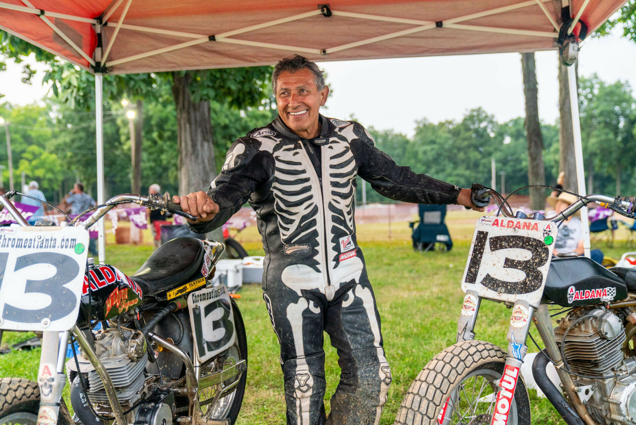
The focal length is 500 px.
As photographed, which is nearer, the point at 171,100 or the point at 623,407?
the point at 623,407

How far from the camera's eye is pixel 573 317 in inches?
92.8

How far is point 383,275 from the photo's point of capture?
8406mm

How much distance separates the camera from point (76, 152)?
1572 inches

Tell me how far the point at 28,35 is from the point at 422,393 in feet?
10.4

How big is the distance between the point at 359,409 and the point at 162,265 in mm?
1226

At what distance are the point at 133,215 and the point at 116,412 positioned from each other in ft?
32.5

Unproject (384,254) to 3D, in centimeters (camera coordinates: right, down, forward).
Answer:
(153, 97, 1152)

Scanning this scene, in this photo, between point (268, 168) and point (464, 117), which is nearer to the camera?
point (268, 168)

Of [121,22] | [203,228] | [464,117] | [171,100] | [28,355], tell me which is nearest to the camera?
[203,228]

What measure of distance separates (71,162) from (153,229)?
32808mm

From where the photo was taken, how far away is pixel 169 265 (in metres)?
2.61

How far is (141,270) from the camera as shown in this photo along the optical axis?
8.46 ft

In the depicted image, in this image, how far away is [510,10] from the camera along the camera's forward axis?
3385 millimetres

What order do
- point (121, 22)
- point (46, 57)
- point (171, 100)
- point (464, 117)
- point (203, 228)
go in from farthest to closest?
point (464, 117), point (171, 100), point (46, 57), point (121, 22), point (203, 228)

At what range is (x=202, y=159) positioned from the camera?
823 centimetres

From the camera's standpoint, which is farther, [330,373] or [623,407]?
[330,373]

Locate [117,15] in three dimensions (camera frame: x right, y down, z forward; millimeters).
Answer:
(-1432, -1405, 3545)

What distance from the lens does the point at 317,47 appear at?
3756 millimetres

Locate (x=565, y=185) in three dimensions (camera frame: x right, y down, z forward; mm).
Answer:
(4817, -521, 9664)

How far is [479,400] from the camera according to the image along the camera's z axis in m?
2.10

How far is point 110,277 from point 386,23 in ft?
8.44

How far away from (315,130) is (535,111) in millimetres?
9322
